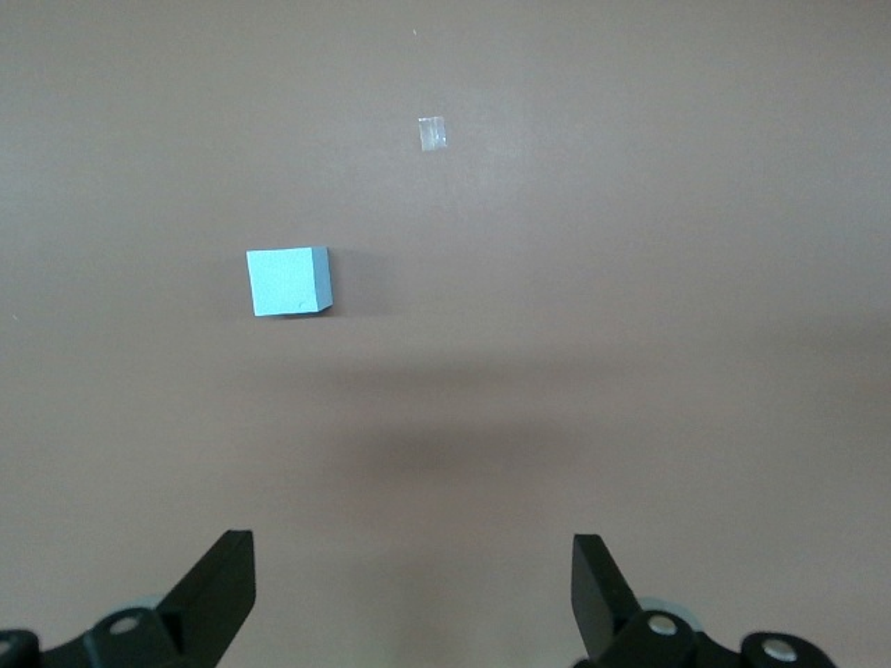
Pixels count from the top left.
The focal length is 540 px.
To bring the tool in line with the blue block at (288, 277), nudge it left.
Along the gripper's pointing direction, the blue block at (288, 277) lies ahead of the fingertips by 34.1 centimeters.
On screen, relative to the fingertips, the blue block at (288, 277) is higher.
